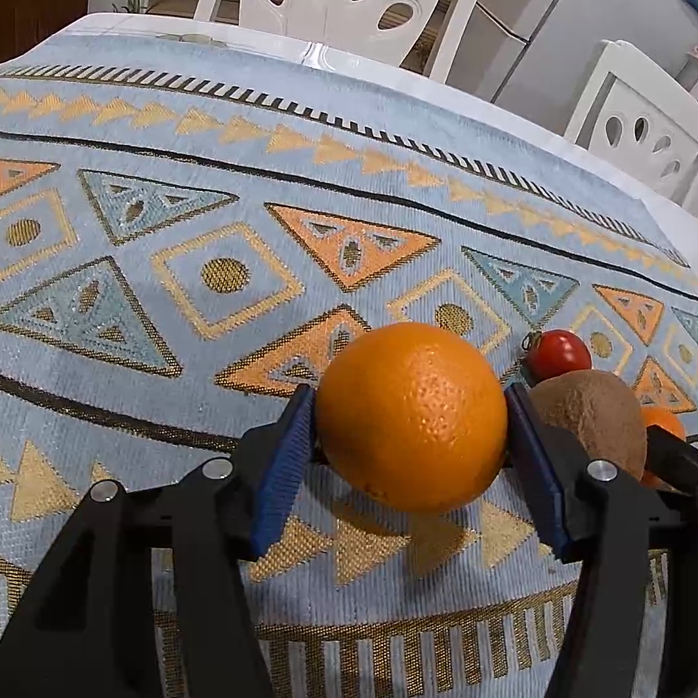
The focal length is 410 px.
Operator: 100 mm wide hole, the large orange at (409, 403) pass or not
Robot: Yes.
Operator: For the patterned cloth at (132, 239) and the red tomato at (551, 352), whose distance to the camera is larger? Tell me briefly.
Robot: The red tomato sits farther back.
